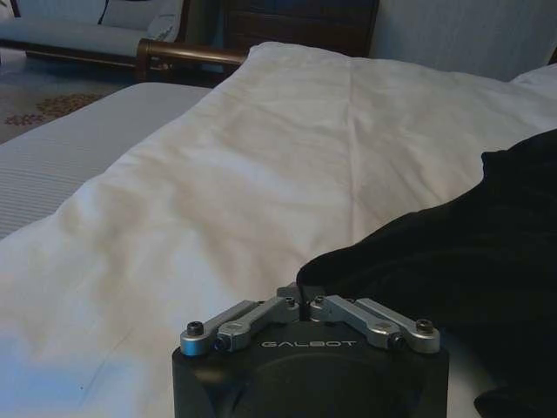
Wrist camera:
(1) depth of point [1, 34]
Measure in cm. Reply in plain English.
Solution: Point [1, 34] sits 267.5 cm from the camera.
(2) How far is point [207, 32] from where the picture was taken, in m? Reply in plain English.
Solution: From the lens, point [207, 32] is about 2.834 m away.
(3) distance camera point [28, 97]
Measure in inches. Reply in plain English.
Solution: Point [28, 97] lies at roughly 94.8 in from the camera.
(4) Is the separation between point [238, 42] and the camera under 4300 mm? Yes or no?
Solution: yes
